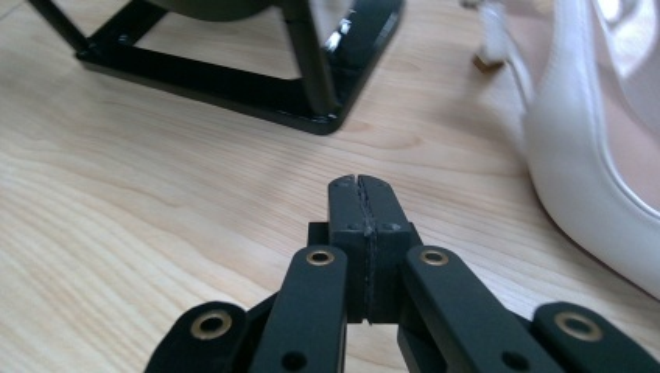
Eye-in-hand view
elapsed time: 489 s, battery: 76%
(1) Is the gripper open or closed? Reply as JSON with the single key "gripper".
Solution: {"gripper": "closed"}
(2) Please report the distance between the lens and the spot at pixel (x=382, y=173). (Unit: inches)
Solution: 7.6 inches.
(3) Say which is more distant from the camera: the spot at pixel (x=86, y=156) or the spot at pixel (x=562, y=47).
Solution: The spot at pixel (x=86, y=156).
(4) the spot at pixel (x=235, y=53) or the spot at pixel (x=248, y=306) nearer to camera
Solution: The spot at pixel (x=248, y=306).
(5) Between the spot at pixel (x=136, y=218) and the white sandal at (x=598, y=156), which is nearer the lens?
Solution: The white sandal at (x=598, y=156).
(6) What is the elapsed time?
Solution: The elapsed time is 489 s.
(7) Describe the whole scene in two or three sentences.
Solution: A black gripper with brass-coloured rings at its joints points out over a light wood-grain surface. At the upper left is part of an object with a black frame-like base, and on the right is part of a white shoe with a light-coloured inside.
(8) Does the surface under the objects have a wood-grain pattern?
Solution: Yes, it does.
